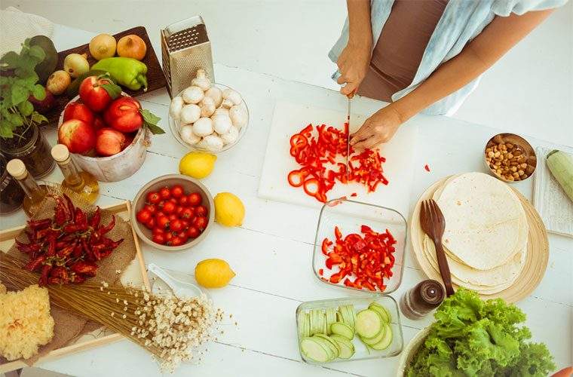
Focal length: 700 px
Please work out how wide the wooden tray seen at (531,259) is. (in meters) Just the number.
0.28
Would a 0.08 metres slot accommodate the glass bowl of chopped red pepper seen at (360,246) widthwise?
No
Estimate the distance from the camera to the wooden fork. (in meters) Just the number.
1.40
